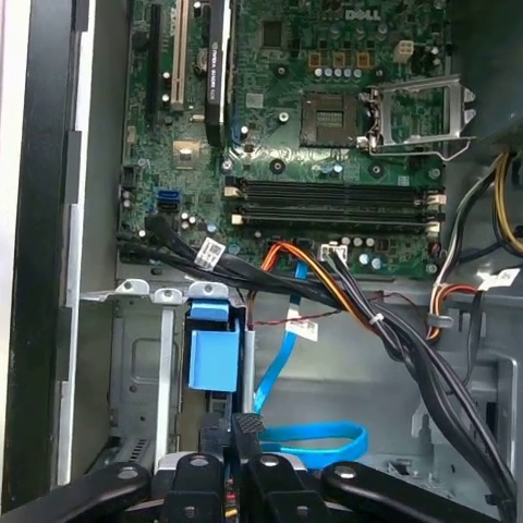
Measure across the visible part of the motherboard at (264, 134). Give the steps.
Physical size ≈ 21.8 cm
Edges: (126, 130), (419, 139)
Apparent size = √((419 - 126)² + (139 - 130)²) = 293 px
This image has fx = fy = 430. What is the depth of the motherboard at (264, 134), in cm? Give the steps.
Distance from the camera = focal length · physical size / apparent size = 430 · 21.8 / 293 = 32.0 cm
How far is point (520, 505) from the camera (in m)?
0.18
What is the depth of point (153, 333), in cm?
34.8
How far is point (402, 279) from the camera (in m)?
0.33
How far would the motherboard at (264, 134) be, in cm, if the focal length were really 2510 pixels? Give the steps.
Distance from the camera = focal length · physical size / apparent size = 2510 · 21.8 / 293 = 186.8 cm
